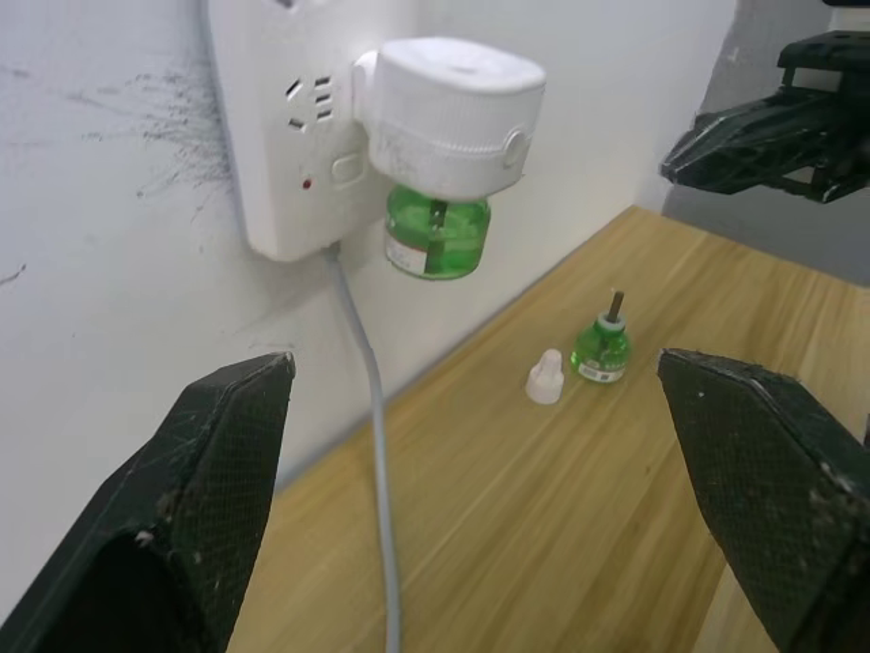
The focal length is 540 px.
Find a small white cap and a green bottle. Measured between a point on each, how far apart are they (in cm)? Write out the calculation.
Small white cap: at (545, 381), depth ≈ 38.1 cm
Green bottle: at (437, 237), depth ≈ 19.5 cm
Difference in the image plane ≈ 10.6 cm
Depth difference = 38.1 - 19.5 = 18.6 cm
Straight-line distance = √(difference in the image plane² + depth difference²) = √(10.6² + 18.6²) = 21.4 cm
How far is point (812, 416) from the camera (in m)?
0.070
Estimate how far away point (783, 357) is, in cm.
45.4
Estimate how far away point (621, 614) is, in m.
0.284
